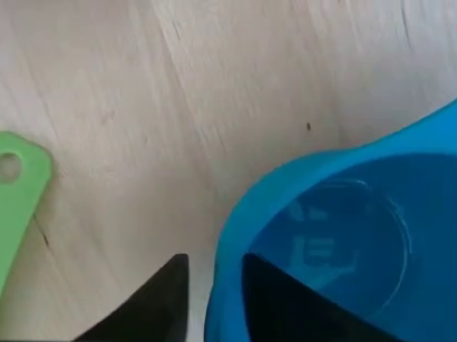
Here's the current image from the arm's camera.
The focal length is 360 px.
> How big is the gap between the gripper tips and the light blue cup?
65 mm.
